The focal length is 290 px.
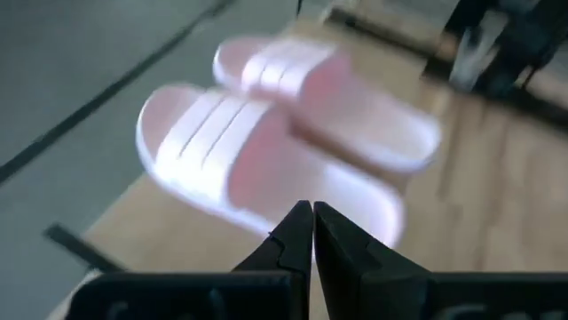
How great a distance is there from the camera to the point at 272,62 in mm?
294

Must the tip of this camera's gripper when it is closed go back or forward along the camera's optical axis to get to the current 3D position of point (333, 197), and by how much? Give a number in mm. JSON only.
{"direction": "forward", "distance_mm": 132}

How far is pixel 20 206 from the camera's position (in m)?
1.274

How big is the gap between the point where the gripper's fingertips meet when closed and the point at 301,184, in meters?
0.139

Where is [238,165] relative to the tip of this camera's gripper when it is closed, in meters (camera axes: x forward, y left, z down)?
(0.118, 0.048, -0.017)

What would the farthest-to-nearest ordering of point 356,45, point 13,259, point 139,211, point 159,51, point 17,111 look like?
point 159,51 → point 17,111 → point 13,259 → point 356,45 → point 139,211

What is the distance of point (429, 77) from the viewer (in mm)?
612

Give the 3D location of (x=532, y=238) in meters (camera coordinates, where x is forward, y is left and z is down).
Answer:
(0.428, -0.370, 0.114)

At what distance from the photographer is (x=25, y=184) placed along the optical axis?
52.27 inches

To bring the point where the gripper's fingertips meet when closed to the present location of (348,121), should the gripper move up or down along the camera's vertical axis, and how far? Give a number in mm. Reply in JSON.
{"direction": "up", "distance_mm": 62}

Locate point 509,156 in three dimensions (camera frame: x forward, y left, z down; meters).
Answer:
(0.511, -0.401, -0.011)

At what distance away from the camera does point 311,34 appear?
419mm

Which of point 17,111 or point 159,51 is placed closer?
point 17,111

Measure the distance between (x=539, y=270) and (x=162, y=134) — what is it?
51.9cm

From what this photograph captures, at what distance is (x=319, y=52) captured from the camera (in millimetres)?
307

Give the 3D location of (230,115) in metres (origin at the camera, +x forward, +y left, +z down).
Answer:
(0.230, 0.045, -0.038)

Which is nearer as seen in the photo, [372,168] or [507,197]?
[372,168]

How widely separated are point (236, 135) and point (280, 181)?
0.191ft

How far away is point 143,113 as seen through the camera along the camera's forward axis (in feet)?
0.851

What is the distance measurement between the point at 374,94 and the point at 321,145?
0.312 ft

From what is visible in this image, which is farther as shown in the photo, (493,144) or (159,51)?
(159,51)

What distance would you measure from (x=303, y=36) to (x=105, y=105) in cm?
160.4

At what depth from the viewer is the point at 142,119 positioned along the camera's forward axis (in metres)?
0.255

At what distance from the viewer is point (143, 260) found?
0.224 meters

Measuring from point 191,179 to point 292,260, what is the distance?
174 millimetres

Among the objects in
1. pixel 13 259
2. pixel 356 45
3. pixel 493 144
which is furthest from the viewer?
pixel 13 259

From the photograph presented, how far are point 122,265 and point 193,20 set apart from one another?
2.251 m
